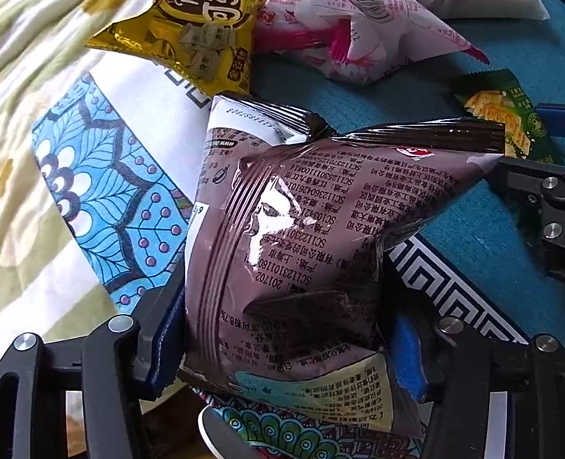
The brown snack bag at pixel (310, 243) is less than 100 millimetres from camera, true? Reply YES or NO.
YES
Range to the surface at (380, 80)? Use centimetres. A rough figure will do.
Around 17 centimetres.
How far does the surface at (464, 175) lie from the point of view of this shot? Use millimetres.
Estimated at 77 millimetres.
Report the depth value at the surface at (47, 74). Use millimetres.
About 442 millimetres from the camera.
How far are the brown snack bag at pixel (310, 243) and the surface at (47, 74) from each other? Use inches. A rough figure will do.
Estimated: 24 inches.
